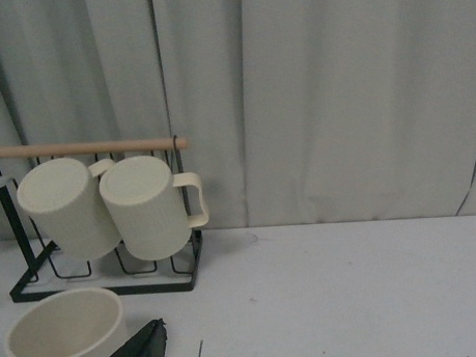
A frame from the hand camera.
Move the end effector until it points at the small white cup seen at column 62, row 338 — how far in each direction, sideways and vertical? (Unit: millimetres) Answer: 219 mm to the left; 215 mm down.
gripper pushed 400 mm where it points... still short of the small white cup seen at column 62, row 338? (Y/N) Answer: N.
